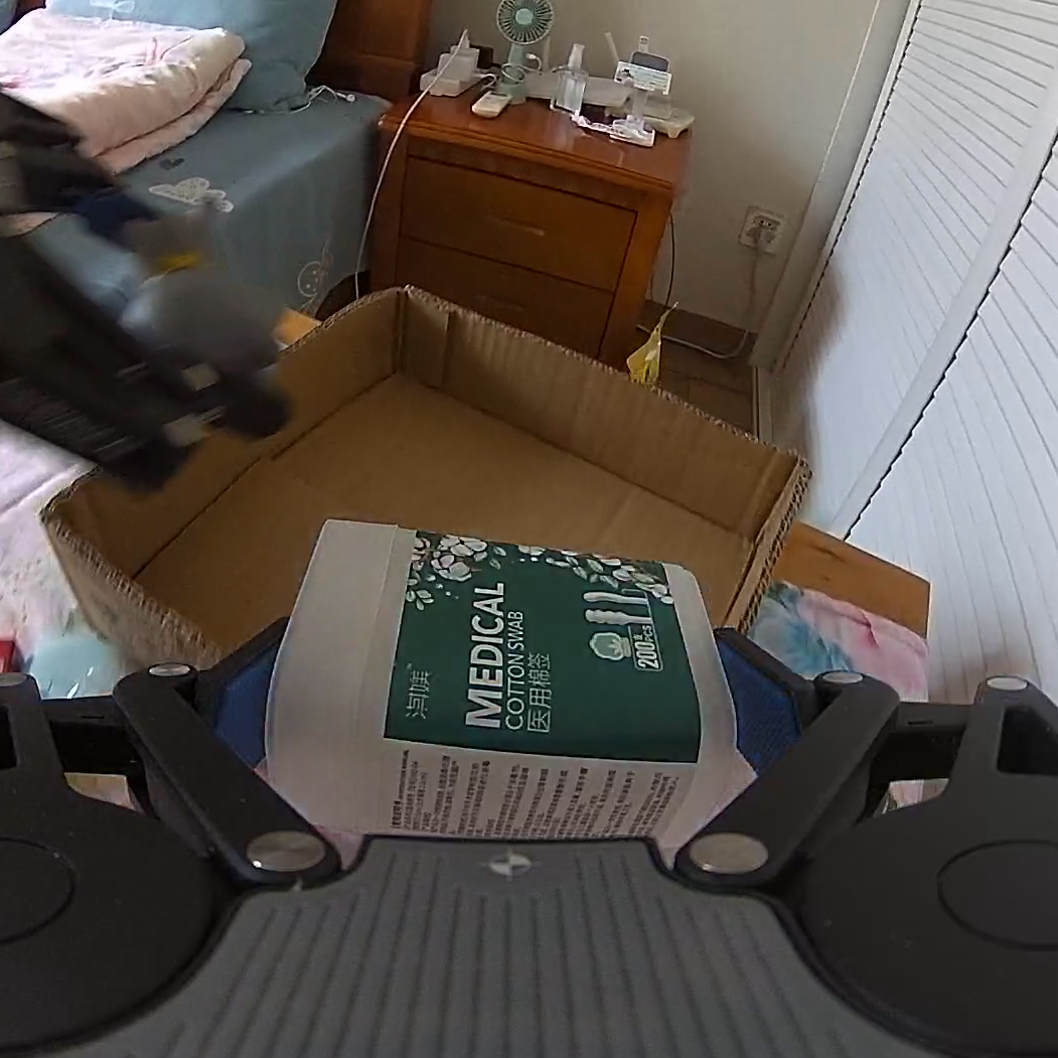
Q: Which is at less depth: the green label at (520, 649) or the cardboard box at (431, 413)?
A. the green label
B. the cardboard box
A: A
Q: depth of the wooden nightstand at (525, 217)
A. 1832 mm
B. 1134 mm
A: B
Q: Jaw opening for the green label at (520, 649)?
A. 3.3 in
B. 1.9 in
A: B
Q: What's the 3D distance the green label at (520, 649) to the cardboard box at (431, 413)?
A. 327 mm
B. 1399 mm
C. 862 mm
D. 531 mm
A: A
